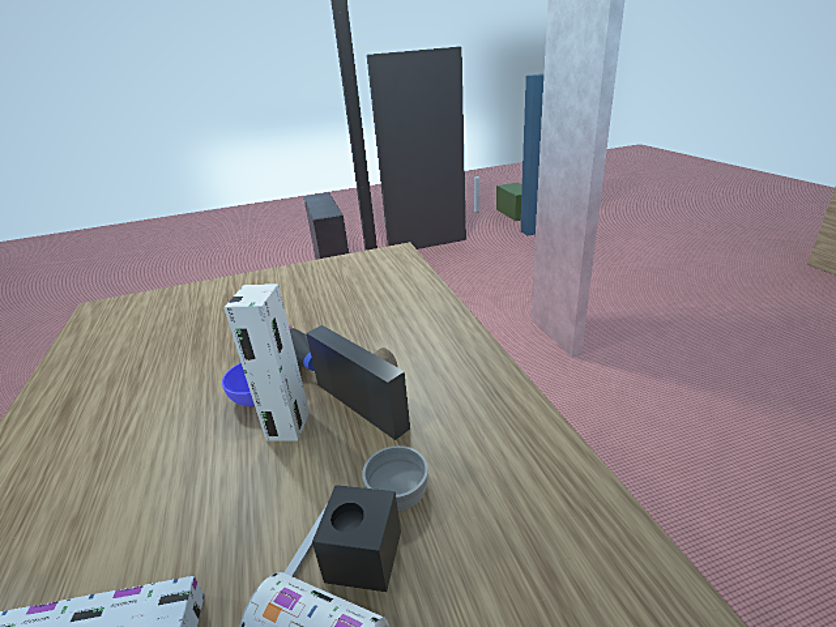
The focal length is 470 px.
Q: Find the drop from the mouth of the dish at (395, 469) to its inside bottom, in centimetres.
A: 2.3 cm
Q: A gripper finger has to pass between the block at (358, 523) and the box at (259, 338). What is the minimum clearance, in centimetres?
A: 16.6 cm
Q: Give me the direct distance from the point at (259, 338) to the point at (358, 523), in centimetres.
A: 25.5 cm
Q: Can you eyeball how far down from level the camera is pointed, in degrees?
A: 30 degrees
